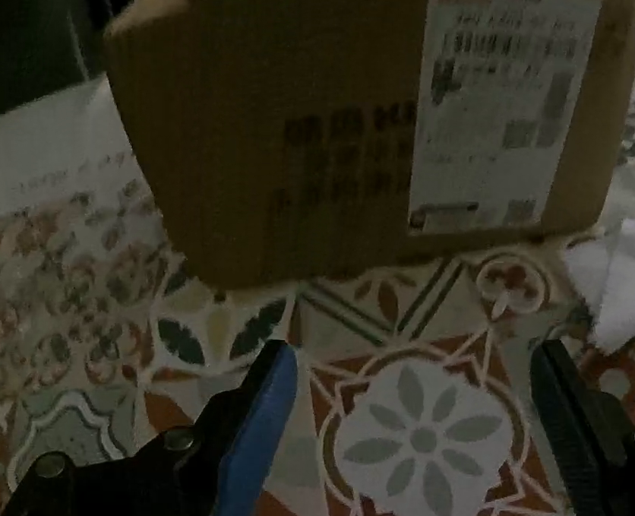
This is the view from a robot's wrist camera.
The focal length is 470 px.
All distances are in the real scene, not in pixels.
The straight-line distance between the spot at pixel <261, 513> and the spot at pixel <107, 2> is 1.63 m.
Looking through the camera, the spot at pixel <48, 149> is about 0.45 m away.
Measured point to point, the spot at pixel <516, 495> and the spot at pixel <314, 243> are 0.15 m apart.
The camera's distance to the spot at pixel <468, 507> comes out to 0.16 m.
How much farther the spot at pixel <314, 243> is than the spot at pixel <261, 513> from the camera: 0.06 m.
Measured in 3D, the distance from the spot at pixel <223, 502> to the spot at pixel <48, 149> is 0.50 m.
